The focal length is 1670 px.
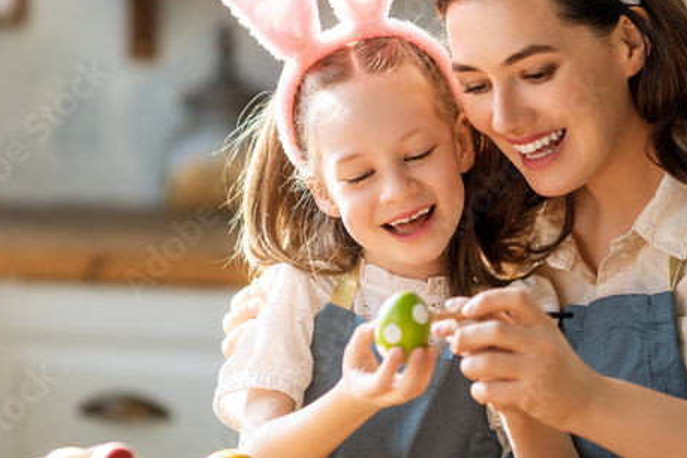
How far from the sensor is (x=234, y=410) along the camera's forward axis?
170 cm

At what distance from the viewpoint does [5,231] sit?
10.3 ft

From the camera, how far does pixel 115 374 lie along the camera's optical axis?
300 cm

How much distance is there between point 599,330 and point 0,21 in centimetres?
211

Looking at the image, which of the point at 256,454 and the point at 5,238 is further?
the point at 5,238

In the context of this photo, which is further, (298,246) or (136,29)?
(136,29)

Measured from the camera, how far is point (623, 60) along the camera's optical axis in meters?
1.67

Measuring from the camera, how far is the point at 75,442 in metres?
3.02

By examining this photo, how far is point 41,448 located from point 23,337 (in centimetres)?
20

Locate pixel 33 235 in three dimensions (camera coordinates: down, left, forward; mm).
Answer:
(12, 573, 3087)

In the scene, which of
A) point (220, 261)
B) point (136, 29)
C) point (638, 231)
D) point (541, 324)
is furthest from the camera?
point (136, 29)

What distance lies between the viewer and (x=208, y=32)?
3488mm

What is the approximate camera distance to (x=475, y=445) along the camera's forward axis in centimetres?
168

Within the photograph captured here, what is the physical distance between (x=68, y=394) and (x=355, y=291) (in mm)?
1396

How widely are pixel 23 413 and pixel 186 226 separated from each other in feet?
1.62

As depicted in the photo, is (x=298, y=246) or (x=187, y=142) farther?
(x=187, y=142)

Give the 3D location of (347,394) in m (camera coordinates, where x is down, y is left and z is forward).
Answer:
(0.14, 0.00, 1.46)

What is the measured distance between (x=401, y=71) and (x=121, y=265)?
137 centimetres

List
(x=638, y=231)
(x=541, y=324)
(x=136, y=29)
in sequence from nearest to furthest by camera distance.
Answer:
1. (x=541, y=324)
2. (x=638, y=231)
3. (x=136, y=29)

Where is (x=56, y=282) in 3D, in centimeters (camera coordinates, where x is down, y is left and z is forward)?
(9, 51, 297)

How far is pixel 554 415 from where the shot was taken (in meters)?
1.40

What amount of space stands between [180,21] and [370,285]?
186cm

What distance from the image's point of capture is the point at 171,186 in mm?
3389
